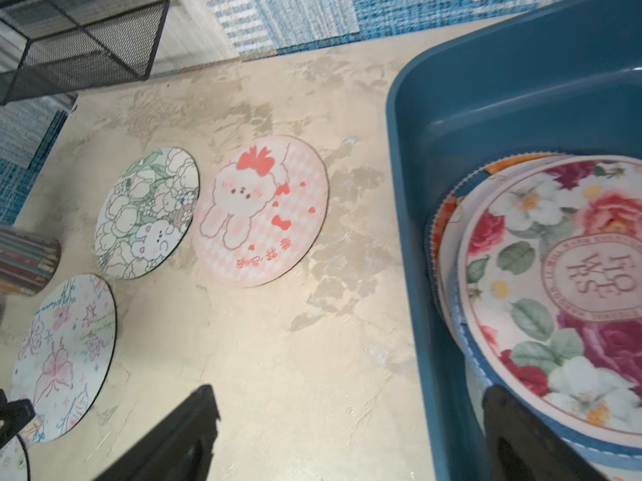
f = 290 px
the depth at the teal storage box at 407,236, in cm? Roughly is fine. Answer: It's roughly 19 centimetres from the lens.
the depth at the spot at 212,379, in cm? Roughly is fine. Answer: It's roughly 30 centimetres from the lens.
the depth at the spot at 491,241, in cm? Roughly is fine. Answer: It's roughly 21 centimetres from the lens.
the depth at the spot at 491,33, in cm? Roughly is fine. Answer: It's roughly 21 centimetres from the lens.
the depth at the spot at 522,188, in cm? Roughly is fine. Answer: It's roughly 21 centimetres from the lens.
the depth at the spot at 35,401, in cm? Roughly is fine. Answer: It's roughly 39 centimetres from the lens.
